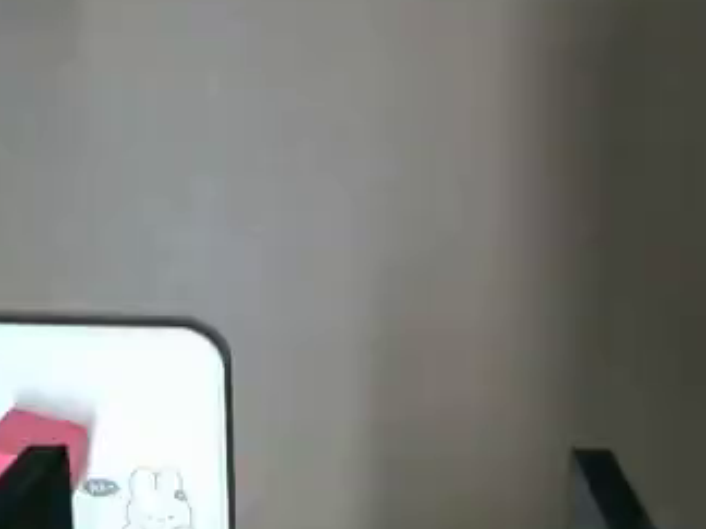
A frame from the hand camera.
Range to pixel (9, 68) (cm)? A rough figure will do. 60
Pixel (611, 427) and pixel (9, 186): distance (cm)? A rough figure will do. 49
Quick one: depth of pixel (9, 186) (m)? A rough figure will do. 0.62
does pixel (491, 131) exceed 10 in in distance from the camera yes
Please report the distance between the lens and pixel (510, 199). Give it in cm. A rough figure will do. 61
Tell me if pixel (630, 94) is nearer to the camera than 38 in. yes
